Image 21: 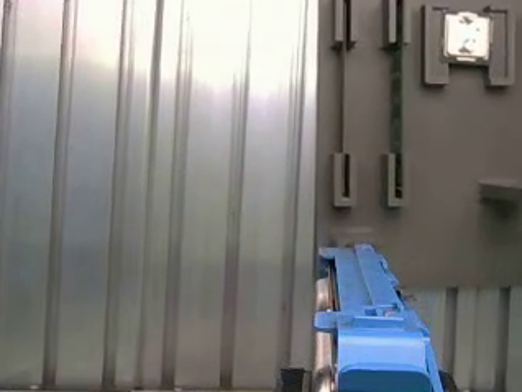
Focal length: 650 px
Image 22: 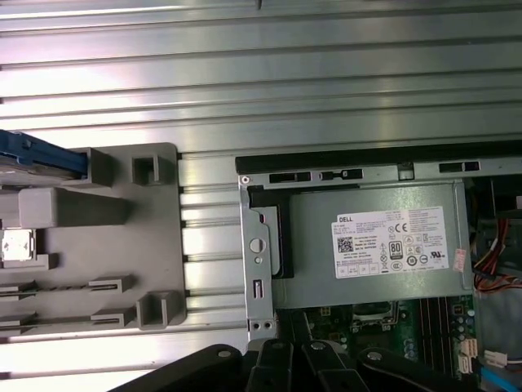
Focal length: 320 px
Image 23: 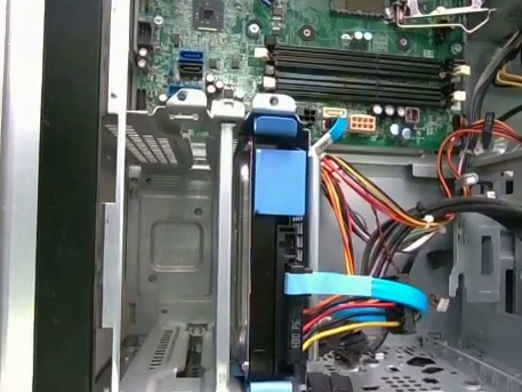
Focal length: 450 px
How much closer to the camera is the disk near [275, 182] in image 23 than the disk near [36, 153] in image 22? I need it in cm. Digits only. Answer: 7.3
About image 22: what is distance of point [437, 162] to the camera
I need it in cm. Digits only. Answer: 21.0
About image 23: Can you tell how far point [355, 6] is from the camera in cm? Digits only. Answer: 34.9
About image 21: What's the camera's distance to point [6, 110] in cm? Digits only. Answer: 45.3
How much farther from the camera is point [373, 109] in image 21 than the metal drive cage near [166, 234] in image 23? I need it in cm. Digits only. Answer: 10.9
